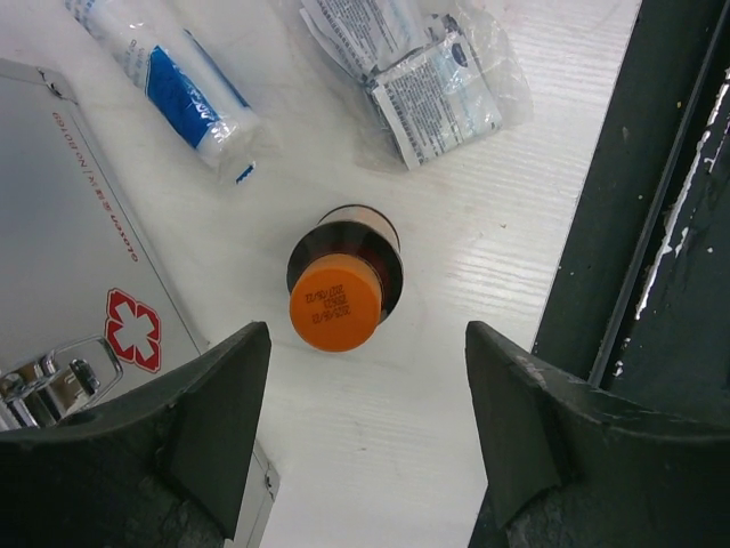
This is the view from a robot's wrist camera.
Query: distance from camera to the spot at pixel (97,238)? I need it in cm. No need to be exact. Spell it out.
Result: nineteen centimetres
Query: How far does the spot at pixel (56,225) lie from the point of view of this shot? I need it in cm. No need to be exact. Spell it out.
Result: seventeen centimetres
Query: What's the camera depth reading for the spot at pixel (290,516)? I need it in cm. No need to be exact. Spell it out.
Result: twenty-eight centimetres
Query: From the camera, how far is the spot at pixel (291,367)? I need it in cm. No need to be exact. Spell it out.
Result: twenty-five centimetres
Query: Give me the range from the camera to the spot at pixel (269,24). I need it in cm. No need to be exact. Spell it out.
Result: twenty centimetres
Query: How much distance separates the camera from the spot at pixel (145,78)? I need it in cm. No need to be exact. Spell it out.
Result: nineteen centimetres
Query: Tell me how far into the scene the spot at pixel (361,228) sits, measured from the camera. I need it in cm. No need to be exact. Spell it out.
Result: sixteen centimetres
